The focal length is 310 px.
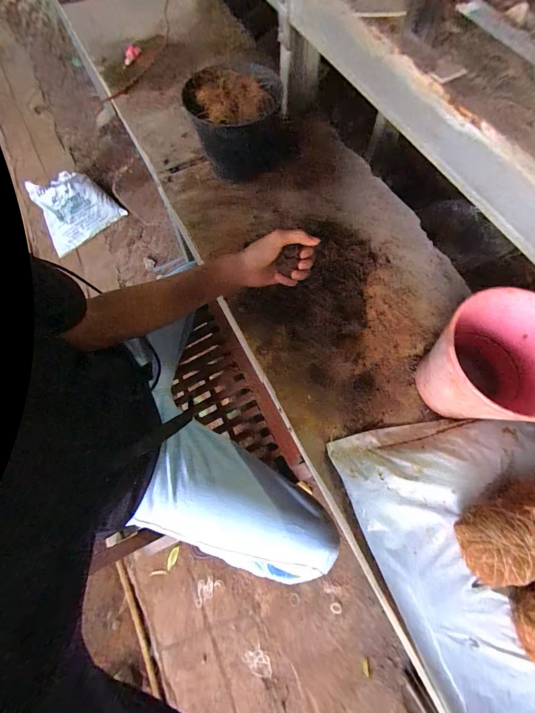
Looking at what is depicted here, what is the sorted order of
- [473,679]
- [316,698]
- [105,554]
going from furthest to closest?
[316,698], [105,554], [473,679]

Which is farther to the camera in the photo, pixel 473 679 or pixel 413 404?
pixel 413 404

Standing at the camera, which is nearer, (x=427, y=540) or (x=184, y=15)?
(x=427, y=540)

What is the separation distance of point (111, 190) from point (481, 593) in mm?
1862

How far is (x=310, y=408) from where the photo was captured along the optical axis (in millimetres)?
476

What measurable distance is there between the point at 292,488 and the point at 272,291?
1.171 feet

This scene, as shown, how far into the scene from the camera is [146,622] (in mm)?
939

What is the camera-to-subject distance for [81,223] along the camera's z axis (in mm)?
1401

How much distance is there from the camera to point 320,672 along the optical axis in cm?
81.7

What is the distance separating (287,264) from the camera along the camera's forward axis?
0.44m

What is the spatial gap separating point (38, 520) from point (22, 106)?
252.7cm

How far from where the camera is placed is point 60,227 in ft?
4.56

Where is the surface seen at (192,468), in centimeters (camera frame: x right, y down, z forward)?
(-12.8, 19.1, 53.1)

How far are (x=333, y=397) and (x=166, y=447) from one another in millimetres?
290

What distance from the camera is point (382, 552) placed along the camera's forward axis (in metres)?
0.38

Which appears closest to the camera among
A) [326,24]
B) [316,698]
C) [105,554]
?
[326,24]

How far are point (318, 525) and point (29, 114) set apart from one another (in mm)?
2602

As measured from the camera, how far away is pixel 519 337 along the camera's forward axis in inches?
16.15

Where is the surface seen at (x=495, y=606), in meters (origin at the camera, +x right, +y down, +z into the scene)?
(0.245, 0.268, 0.334)

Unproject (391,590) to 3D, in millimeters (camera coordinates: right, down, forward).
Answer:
(149, 282, 375)

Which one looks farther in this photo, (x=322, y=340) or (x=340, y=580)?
(x=340, y=580)

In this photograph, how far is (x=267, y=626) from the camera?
0.86 m

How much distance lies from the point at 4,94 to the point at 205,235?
240.8 centimetres
